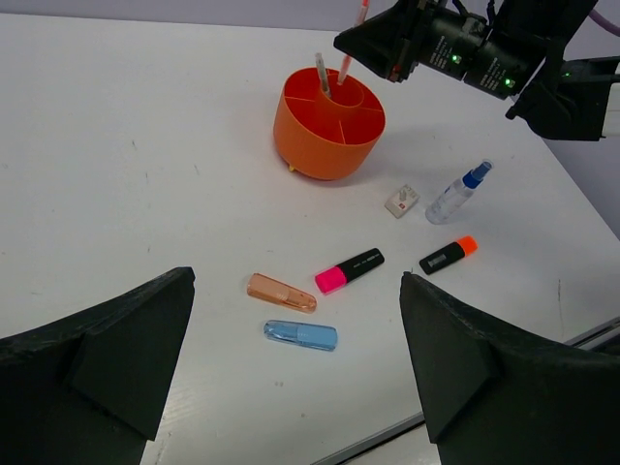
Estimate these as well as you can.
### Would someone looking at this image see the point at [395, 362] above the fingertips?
No

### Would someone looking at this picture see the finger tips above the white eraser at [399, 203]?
No

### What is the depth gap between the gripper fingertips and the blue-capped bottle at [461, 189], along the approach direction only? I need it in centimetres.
30.3 cm

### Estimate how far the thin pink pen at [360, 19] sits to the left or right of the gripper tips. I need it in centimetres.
6.0 cm right

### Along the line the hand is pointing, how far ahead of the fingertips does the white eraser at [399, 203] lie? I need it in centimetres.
31.6 cm

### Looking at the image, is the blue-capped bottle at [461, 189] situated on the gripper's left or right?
Right

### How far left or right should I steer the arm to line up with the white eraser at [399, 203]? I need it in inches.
5.4 in right

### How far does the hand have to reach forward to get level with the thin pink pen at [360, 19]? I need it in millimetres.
379 mm

